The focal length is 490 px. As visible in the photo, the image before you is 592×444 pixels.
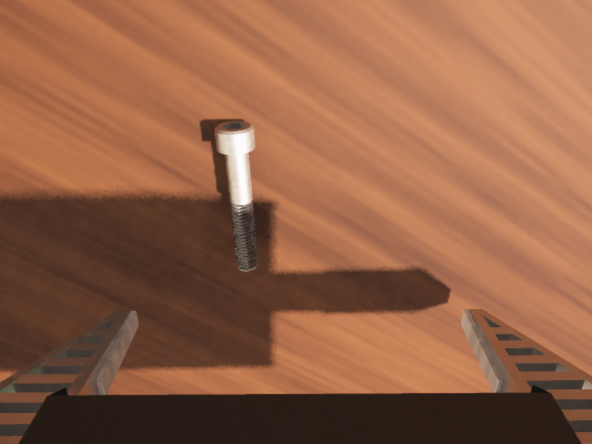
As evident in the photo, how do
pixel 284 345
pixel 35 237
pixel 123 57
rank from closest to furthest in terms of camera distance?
1. pixel 123 57
2. pixel 35 237
3. pixel 284 345

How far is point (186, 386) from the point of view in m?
0.164

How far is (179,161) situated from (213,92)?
20 millimetres

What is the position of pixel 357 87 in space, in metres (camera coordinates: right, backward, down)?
(0.015, -0.116, -0.032)

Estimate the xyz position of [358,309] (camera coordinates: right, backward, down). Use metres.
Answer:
(0.019, -0.149, 0.027)

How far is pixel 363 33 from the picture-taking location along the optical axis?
4.33 inches

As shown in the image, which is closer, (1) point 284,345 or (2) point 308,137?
(2) point 308,137

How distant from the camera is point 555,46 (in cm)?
11.2

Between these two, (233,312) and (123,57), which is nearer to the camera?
(123,57)

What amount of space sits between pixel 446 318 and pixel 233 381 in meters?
0.073

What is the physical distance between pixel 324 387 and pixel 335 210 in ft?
0.225

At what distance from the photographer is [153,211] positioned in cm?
13.2

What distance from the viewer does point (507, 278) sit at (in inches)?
5.69

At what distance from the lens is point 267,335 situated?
0.505 ft

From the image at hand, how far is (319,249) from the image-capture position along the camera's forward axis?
0.138m

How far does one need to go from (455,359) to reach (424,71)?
0.096m

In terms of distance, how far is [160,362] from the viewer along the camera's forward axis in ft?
0.521
